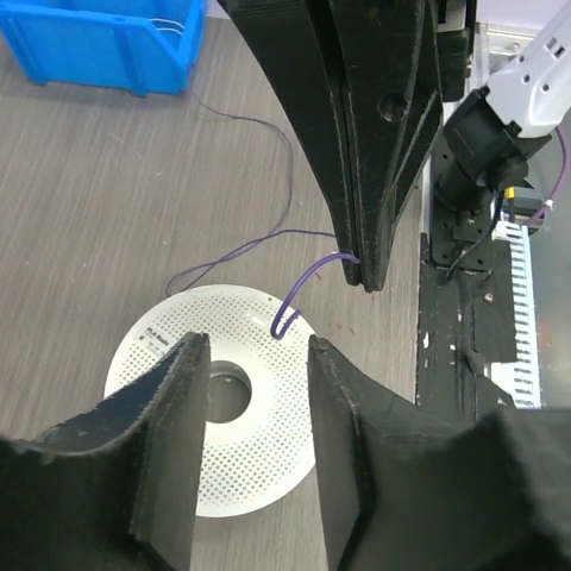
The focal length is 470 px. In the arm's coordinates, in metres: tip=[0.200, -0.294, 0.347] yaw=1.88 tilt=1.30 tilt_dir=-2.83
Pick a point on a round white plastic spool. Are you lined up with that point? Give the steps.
Round white plastic spool: at (257, 455)
Where the gripper would land, going straight down: (261, 440)
Offset right in the image ≈ -0.004 m
Offset up in the image ≈ -0.011 m
Image right, in the arm's axes = (cos(yaw), sin(yaw)) = (cos(1.88), sin(1.88)) = (-0.304, 0.953)
Image up, in the arm's axes = (-sin(yaw), cos(yaw)) = (-0.953, -0.304)
Move = offset right × image right + offset up × image up = -0.004 × (-0.304, 0.953) + (-0.011) × (-0.953, -0.304) = (0.012, 0.000) m
Goal = tip + move = (0.200, -0.294) + (0.012, 0.000) = (0.212, -0.294) m
Length of the move = √(0.012² + 0.000²) = 0.012 m
Lined up (within 0.02 m)? 0.012 < 0.02, so yes
